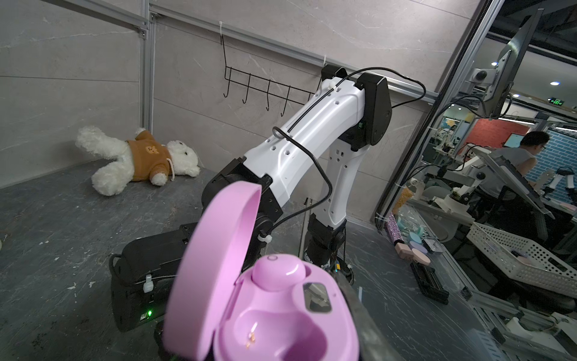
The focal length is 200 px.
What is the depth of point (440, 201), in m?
1.169
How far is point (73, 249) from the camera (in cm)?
39.6
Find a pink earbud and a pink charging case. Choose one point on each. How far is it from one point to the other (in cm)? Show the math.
Pink earbud: at (279, 271), depth ≈ 7.3 cm
Pink charging case: at (275, 312), depth ≈ 6.2 cm
Offset across the image ≈ 0.7 cm
Depth offset = 7.3 − 6.2 = 1.1 cm
Straight-line distance = √(offset across the image² + depth offset²) = √(0.7² + 1.1²) = 1.3 cm
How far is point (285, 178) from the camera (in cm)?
23.6
